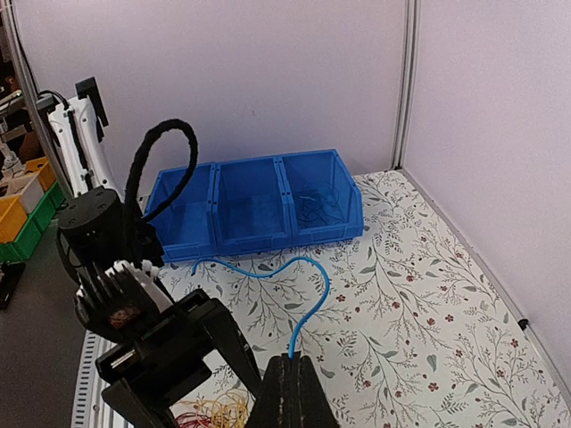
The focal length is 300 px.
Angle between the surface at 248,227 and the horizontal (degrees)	1
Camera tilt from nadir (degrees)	51
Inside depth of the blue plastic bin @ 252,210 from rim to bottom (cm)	11.1
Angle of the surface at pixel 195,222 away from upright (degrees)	89
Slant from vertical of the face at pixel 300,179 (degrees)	1
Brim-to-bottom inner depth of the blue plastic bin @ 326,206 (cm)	10.8
